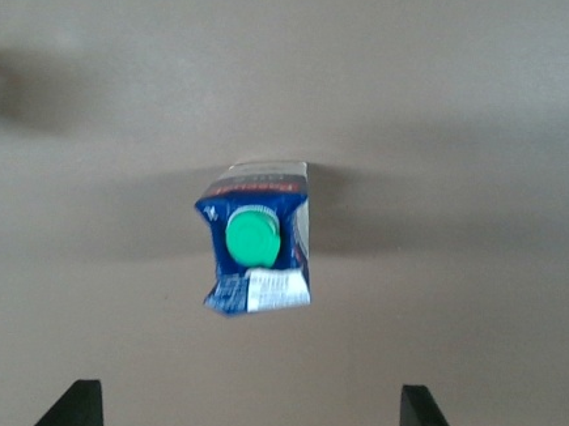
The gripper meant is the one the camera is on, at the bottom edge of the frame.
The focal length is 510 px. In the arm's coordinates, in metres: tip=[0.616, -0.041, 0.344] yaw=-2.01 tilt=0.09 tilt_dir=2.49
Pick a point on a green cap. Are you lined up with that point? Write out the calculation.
Green cap: at (251, 234)
Spot straight below the gripper: (271, 281)
Error right in the picture ≈ -0.010 m
Error up in the picture ≈ 0.029 m
Picture right, in the arm's axes = (cos(yaw), sin(yaw)) = (cos(-2.01), sin(-2.01)) = (-0.425, -0.905)
Picture up, in the arm's axes = (-sin(yaw), cos(yaw)) = (0.905, -0.425)
Move = error right × picture right + error up × picture up = -0.010 × (-0.425, -0.905) + 0.029 × (0.905, -0.425) = (0.030, -0.003) m
Target = tip + move = (0.616, -0.041) + (0.030, -0.003) = (0.646, -0.044) m
Length of the move = √(0.030² + (-0.003)²) = 0.030 m
Lined up (within 0.02 m)? 0.030 ≥ 0.02, so no
